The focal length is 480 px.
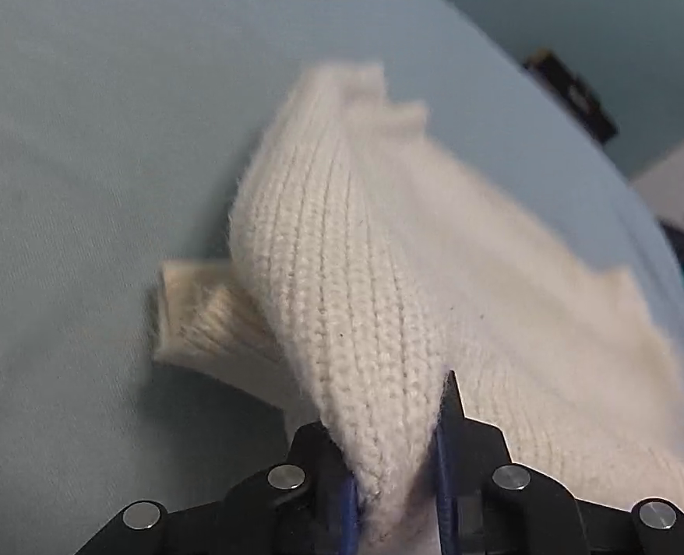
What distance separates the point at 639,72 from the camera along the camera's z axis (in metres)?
1.433

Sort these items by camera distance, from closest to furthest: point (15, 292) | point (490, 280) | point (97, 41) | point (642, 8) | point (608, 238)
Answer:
1. point (15, 292)
2. point (97, 41)
3. point (490, 280)
4. point (608, 238)
5. point (642, 8)

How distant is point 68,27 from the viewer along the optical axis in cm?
22.0

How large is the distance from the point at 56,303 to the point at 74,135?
0.285ft

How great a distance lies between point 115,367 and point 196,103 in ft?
0.526

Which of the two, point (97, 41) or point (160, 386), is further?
point (97, 41)

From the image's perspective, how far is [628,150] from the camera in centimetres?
169.8

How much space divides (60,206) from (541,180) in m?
0.461

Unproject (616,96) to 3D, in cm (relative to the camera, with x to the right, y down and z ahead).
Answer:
(104.7, -70.1, 153.1)

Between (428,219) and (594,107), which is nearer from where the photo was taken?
(428,219)

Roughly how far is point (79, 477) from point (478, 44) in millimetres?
706

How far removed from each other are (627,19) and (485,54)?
118.5 cm

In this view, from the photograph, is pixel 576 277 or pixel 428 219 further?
pixel 576 277

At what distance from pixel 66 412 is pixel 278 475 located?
117 millimetres

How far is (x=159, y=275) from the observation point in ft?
0.666

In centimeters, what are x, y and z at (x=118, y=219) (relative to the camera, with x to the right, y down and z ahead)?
(-10.3, -2.5, 20.1)

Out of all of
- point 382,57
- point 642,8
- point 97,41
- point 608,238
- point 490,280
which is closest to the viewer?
point 97,41

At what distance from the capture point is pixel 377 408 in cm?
9.7

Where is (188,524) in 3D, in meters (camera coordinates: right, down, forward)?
(-0.029, 0.044, 0.075)

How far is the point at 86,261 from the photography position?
0.183 metres

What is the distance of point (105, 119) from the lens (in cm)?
21.6

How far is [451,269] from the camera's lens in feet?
0.932

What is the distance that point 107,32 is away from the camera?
0.778 ft
